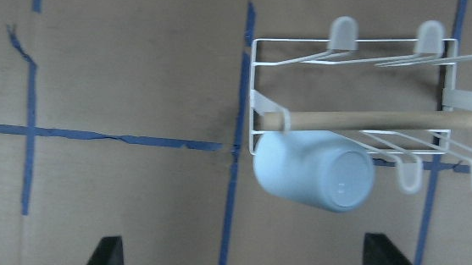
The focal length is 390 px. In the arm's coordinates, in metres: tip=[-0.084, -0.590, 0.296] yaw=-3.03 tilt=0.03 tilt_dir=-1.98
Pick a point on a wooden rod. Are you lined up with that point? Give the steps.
Wooden rod: pixel (363, 121)
Spot straight below the gripper: (219, 136)
Gap right in the image ~ 0.098 m
Gap up in the image ~ 0.035 m
Image right, in the arm's axes = (cos(yaw), sin(yaw)) = (cos(-3.03), sin(-3.03)) = (-0.994, -0.111)
Image up, in the arm's axes = (-sin(yaw), cos(yaw)) = (0.111, -0.994)
Move = gap right * image right + gap up * image up = 0.098 * (-0.994, -0.111) + 0.035 * (0.111, -0.994) = (-0.094, -0.046) m
Target = tip + move = (-0.084, -0.590) + (-0.094, -0.046) = (-0.178, -0.636) m
Distance to move = sqrt((-0.094)**2 + (-0.046)**2) = 0.105 m
Lined up (within 0.02 m)? 0.105 >= 0.02, so no
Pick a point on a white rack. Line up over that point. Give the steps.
White rack: pixel (345, 31)
Spot straight below the gripper: (219, 136)
Gap right in the image ~ 0.091 m
Gap up in the image ~ 0.101 m
Image right, in the arm's axes = (cos(yaw), sin(yaw)) = (cos(-3.03), sin(-3.03)) = (-0.994, -0.111)
Image up, in the arm's axes = (-sin(yaw), cos(yaw)) = (0.111, -0.994)
Move = gap right * image right + gap up * image up = 0.091 * (-0.994, -0.111) + 0.101 * (0.111, -0.994) = (-0.079, -0.110) m
Target = tip + move = (-0.084, -0.590) + (-0.079, -0.110) = (-0.163, -0.700) m
Distance to move = sqrt((-0.079)**2 + (-0.110)**2) = 0.135 m
Lined up before the move (within 0.02 m)? 0.135 >= 0.02, so no
